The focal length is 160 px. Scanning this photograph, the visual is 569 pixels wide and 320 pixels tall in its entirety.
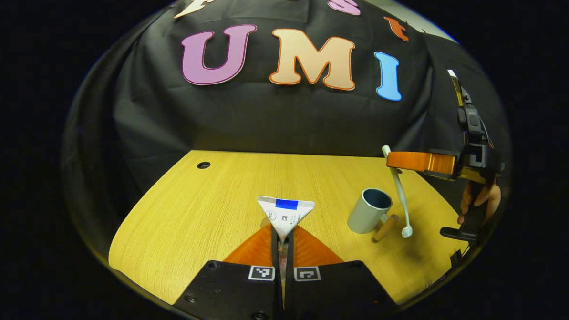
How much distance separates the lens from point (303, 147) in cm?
64.5

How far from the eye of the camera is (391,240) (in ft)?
0.802

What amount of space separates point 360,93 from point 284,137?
1.262 feet

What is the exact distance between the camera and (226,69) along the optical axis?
17.01 inches

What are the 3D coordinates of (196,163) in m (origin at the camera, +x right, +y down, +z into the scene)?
(-0.334, 0.015, 0.513)

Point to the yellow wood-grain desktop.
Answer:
[209,211]

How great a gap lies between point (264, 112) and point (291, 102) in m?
0.109

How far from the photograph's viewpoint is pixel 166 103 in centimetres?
44.9

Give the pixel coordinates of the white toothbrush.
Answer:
(399, 195)

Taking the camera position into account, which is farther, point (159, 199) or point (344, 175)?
point (344, 175)

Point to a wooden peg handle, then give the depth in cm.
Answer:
(386,229), 21.5 cm

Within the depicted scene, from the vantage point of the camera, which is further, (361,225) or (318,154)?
(318,154)

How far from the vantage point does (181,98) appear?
0.462m

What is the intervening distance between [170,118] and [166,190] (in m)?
0.355

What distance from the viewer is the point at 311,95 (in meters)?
0.523

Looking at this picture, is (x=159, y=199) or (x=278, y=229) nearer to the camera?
(x=278, y=229)

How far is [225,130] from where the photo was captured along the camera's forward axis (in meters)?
0.579

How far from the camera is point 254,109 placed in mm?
542

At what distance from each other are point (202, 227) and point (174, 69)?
0.640m

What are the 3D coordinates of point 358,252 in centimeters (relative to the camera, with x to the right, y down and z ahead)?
(14.9, 20.8, 22.6)
